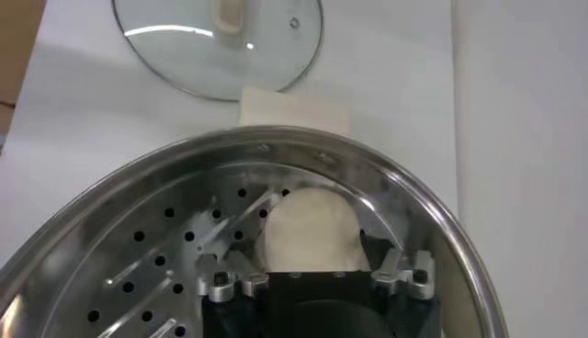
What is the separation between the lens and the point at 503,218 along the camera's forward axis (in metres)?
0.455

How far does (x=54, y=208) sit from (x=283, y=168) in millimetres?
268

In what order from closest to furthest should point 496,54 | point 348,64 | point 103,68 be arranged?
point 103,68 < point 348,64 < point 496,54

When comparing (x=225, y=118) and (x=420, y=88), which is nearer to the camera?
(x=225, y=118)

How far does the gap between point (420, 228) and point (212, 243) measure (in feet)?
0.509

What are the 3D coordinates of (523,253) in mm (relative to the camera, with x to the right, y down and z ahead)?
(340, 119, 449)

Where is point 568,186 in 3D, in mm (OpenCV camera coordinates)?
(439, 20, 484)

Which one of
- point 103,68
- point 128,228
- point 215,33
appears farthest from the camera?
point 215,33

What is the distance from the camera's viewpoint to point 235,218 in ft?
0.766

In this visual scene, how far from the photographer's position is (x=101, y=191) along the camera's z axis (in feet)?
0.485

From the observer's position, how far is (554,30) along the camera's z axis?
0.535 metres

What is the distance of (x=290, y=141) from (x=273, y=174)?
0.211ft

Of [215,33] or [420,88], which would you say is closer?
[215,33]

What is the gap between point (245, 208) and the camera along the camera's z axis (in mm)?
237

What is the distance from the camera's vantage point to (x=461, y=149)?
0.491 metres

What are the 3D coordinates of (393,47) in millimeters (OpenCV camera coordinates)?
(159, -208, 492)

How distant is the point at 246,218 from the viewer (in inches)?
9.28

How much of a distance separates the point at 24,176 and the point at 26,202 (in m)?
0.028

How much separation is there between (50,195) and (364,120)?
403 millimetres

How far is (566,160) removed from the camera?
0.492 meters

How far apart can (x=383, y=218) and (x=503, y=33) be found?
47.7 cm

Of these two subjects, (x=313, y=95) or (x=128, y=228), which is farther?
(x=313, y=95)

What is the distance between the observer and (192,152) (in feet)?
0.557
